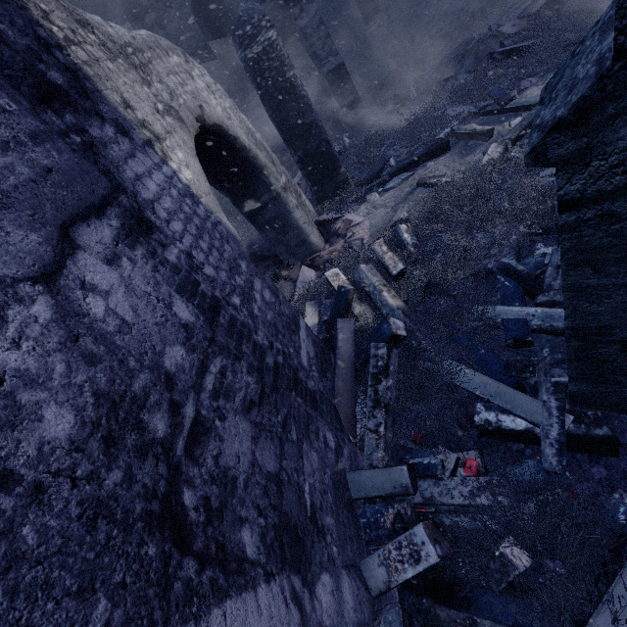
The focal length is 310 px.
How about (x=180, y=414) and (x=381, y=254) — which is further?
(x=381, y=254)

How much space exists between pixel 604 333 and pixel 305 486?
6.76 feet

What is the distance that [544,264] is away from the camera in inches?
128

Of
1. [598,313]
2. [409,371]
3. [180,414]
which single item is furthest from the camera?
[409,371]

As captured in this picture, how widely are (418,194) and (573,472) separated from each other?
4.78 meters

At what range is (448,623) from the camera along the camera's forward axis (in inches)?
74.1

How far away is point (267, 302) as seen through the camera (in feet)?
9.29

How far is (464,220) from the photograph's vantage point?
4.12 m

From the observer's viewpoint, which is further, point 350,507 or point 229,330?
point 350,507

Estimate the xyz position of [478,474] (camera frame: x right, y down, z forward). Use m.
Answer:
(1.29, 1.26, 2.45)

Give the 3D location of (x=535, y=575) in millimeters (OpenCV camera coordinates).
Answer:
(1333, 1575, 1884)

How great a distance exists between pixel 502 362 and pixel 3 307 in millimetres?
3309

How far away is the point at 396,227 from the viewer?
458cm

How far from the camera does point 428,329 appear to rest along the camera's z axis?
3.41 m

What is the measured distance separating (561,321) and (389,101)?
28.6 ft

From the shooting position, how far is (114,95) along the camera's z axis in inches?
88.3

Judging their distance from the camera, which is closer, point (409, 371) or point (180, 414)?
point (180, 414)

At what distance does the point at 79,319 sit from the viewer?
1223mm

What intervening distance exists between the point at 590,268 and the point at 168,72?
420 centimetres

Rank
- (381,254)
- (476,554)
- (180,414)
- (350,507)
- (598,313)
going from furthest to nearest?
(381,254), (350,507), (476,554), (598,313), (180,414)

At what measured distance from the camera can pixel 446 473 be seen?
2.53 m

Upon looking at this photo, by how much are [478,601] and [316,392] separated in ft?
5.75

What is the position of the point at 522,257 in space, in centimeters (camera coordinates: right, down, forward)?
(240, -65, 360)
